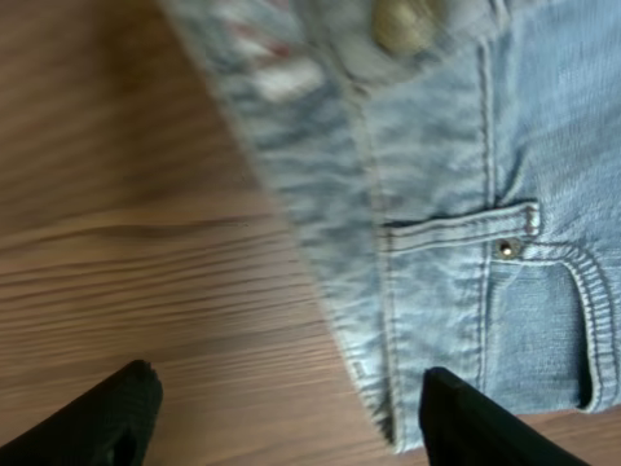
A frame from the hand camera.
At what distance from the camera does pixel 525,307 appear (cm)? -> 17.9 centimeters
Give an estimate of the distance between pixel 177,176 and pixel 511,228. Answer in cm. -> 12.1 centimeters
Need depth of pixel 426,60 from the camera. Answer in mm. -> 123 millimeters
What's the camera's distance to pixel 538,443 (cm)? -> 6.2 centimeters
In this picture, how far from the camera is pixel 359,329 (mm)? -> 184 millimeters
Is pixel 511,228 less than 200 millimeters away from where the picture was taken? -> yes
